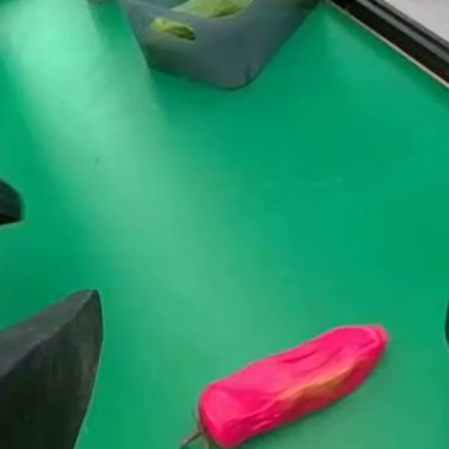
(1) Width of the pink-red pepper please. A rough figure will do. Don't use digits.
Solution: Four centimetres.
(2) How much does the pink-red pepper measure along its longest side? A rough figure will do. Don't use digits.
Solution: Twelve centimetres.
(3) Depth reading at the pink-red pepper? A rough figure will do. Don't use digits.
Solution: Thirty-one centimetres.
